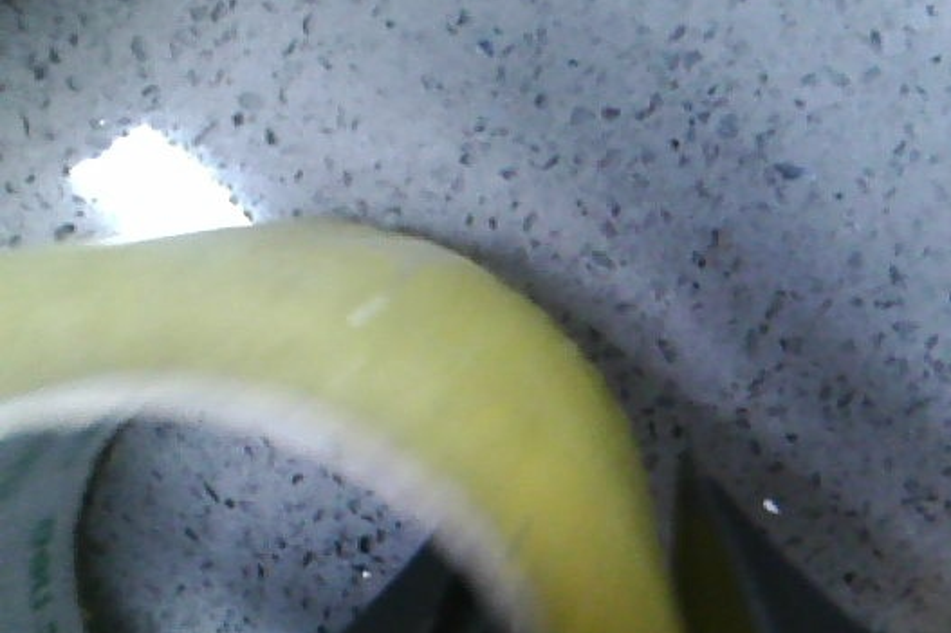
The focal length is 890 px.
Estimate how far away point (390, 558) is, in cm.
14.5
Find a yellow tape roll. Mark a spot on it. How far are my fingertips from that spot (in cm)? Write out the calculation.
Where the fingertips would meet: at (594, 554), depth: about 11.7 cm
Yellow tape roll: at (403, 348), depth: about 8.2 cm
Forward = object depth - fingertip depth = 8.2 - 11.7 = -3.5 cm
Right of the fingertips: about -1.9 cm
Down from the fingertips: about -2.8 cm
Distance = sqrt(forward^2 + right^2 + down^2) = sqrt((-3.5)^2 + (-1.9)^2 + (-2.8)^2) = 4.9 cm
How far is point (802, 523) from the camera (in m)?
0.149
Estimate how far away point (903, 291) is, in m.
0.147
